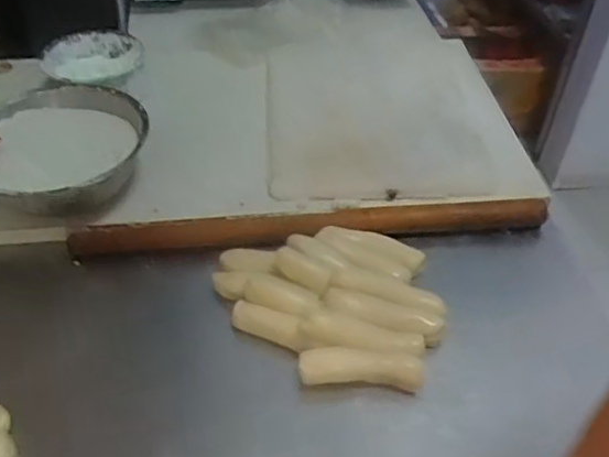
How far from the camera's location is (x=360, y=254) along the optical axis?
672 mm

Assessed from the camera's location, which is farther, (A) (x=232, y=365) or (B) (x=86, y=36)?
(B) (x=86, y=36)

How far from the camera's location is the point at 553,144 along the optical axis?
6.970 ft

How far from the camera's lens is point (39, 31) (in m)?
1.011

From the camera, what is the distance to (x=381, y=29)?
108.1 cm

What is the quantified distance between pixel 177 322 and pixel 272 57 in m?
0.487

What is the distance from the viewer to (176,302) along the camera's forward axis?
0.660 metres

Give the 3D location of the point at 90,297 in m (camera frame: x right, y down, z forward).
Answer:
(-0.216, 0.070, 0.660)

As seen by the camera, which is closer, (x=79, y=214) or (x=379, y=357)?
(x=379, y=357)

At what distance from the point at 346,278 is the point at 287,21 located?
1.994ft

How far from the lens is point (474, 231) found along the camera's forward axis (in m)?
0.746

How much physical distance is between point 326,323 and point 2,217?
381 mm

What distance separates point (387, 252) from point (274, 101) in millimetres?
413

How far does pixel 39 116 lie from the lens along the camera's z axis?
0.770 m

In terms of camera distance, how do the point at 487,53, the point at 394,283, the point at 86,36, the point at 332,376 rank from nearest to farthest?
the point at 332,376
the point at 394,283
the point at 86,36
the point at 487,53

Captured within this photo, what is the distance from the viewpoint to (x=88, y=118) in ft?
2.551

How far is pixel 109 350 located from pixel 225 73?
1.657 ft

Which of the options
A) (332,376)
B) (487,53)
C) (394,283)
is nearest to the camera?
(332,376)

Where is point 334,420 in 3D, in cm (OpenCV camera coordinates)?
(2.6, 17.0, 58.0)

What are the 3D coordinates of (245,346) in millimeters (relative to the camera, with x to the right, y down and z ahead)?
(-57, 113, 630)

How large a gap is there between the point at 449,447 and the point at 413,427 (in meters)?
0.035

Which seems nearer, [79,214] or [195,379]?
[195,379]

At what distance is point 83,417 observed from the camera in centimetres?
56.2
